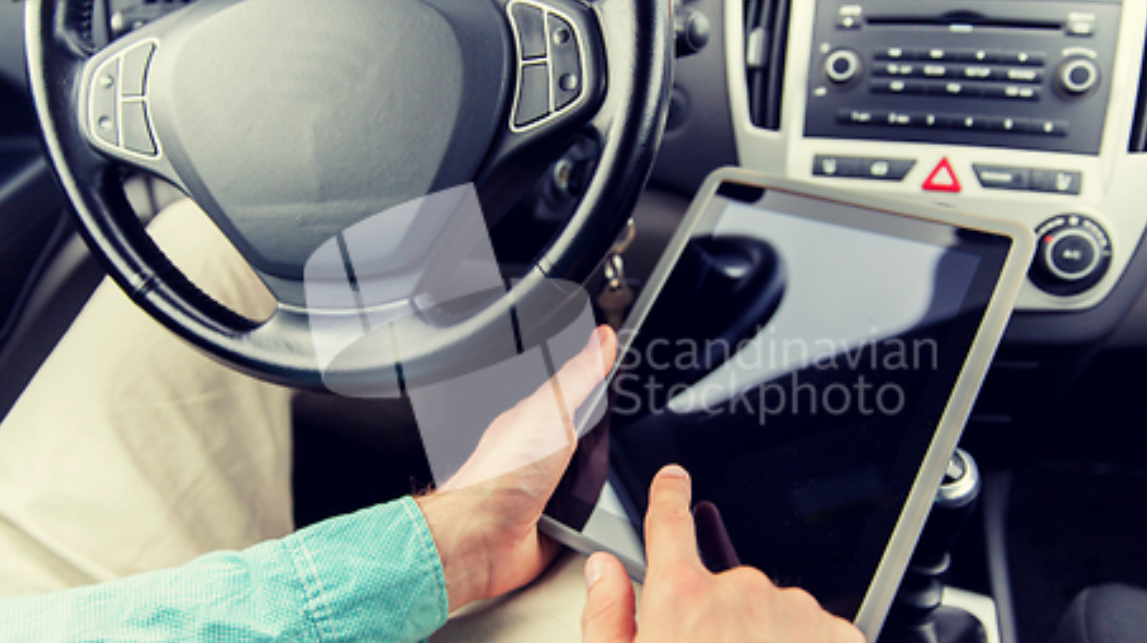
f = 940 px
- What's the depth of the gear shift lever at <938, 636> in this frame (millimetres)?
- 584 mm.
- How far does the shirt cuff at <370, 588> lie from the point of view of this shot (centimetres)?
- 47.5 cm.
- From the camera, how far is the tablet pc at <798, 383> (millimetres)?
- 545 mm.
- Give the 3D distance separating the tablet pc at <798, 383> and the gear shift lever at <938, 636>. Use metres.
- 0.188 m.
